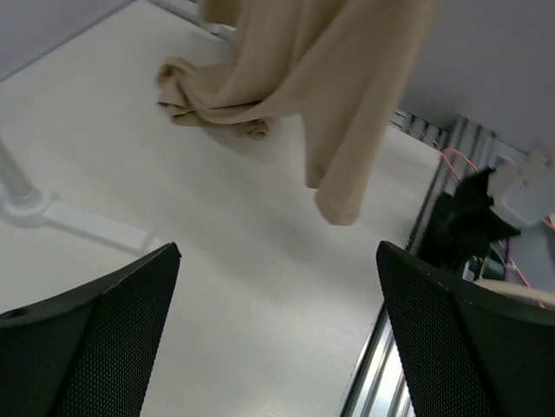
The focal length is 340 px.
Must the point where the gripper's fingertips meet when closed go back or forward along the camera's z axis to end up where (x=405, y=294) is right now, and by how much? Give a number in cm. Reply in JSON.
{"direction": "back", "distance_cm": 3.0}

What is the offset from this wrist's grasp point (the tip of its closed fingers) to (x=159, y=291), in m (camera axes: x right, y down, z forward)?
(-0.045, 0.013, -0.020)

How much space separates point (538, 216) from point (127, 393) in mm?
426

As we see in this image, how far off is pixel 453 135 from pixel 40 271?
704 mm

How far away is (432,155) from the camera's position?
61.7cm

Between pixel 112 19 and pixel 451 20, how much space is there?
2.095 ft

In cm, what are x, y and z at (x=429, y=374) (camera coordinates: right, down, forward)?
(4.5, 4.9, 10.1)

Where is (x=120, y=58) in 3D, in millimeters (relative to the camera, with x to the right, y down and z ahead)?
(-298, -284, 626)

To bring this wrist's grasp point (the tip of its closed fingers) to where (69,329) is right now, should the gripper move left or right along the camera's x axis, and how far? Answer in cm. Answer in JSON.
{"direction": "left", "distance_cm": 4.5}

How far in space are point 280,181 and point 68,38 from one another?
0.50 metres

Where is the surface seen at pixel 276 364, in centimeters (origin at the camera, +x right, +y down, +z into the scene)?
(-0.5, 18.4, 40.7)

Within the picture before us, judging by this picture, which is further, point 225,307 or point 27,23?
point 27,23

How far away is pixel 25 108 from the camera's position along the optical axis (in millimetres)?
540

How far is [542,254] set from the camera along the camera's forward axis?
53.7cm

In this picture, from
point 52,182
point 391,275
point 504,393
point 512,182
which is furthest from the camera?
point 52,182

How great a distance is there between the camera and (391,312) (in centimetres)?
13.5

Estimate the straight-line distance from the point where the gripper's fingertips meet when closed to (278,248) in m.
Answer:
0.33

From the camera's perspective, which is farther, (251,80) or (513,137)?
(513,137)

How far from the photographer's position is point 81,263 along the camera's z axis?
1.415ft

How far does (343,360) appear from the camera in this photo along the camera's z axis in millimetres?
421

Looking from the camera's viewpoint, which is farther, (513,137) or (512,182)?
(513,137)

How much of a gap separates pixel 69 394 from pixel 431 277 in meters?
0.10

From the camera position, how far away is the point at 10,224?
0.44m

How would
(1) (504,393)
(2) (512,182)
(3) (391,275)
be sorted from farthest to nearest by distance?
(2) (512,182)
(3) (391,275)
(1) (504,393)

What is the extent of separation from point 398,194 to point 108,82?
21.17 inches

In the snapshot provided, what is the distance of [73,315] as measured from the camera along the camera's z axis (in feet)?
0.25

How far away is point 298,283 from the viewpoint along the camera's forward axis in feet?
1.51
